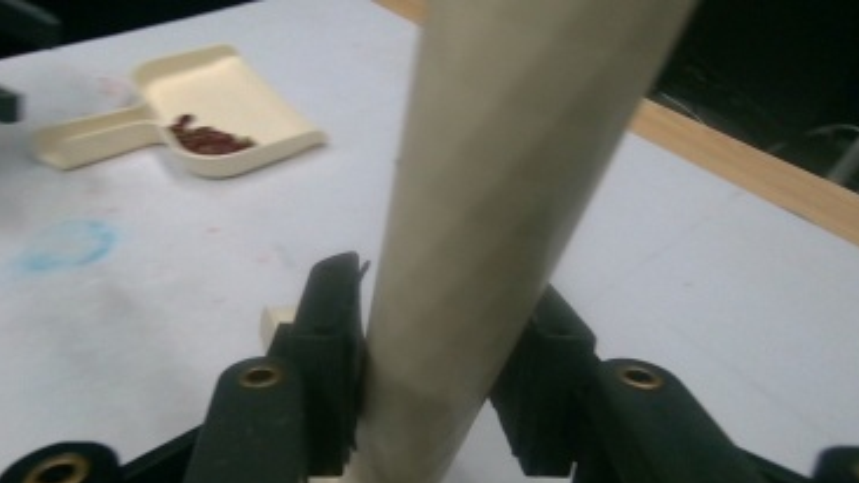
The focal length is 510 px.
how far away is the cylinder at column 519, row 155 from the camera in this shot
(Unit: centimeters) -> 5.4 centimeters
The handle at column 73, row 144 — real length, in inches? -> 3.5 inches
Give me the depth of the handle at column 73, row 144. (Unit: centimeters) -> 36.2 centimeters
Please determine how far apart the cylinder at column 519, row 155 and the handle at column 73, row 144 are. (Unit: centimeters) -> 39.5 centimeters
